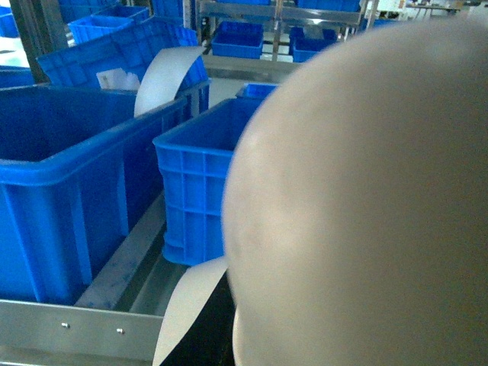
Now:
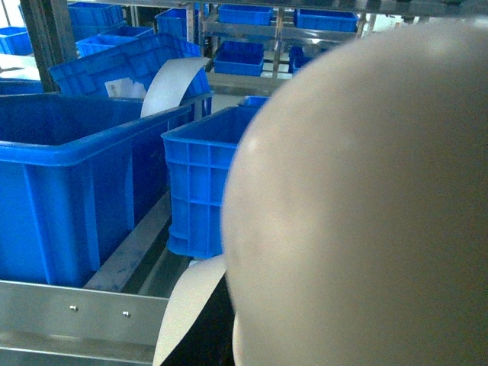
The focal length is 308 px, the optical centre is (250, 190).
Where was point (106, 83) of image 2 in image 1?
[97, 74]
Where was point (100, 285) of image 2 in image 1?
[92, 302]
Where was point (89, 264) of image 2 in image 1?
[81, 279]
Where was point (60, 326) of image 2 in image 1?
[53, 342]
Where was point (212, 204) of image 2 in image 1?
[208, 213]
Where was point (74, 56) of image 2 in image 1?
[64, 43]
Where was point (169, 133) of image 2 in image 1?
[162, 137]
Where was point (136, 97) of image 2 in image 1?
[129, 88]
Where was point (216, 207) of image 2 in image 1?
[212, 215]
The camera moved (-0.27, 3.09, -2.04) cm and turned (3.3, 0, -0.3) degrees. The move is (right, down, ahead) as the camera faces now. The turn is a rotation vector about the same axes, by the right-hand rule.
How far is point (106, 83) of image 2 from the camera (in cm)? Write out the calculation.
Same point in image 1: (97, 74)
Lens distortion: small
Without the rotation = (97, 74) rotated by (-3.3, 0, 0.3) degrees = (101, 93)
Parallax in y = 93 - 83 = 10 px
Pixels from centre = 93 - 190 = -97 px
Depth = (focal length · move down - pixels from centre · move ahead) / parallax = (308 · 3.09 - (-97) · (-2.04)) / 10 = (951.72 - 197.88) / 10 = 753.84 / 10 = 75.4 cm
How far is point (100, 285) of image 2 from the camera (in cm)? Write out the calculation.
Same point in image 1: (92, 302)
Lens distortion: small
Without the rotation = (92, 302) rotated by (-3.3, 0, 0.3) degrees = (88, 322)
Parallax in y = 322 - 285 = 37 px
Pixels from centre = 322 - 190 = 132 px
Depth = (focal length · move down - pixels from centre · move ahead) / parallax = (308 · 3.09 - 132 · (-2.04)) / 37 = (951.72 - (-269.28)) / 37 = 1221 / 37 = 33.0 cm
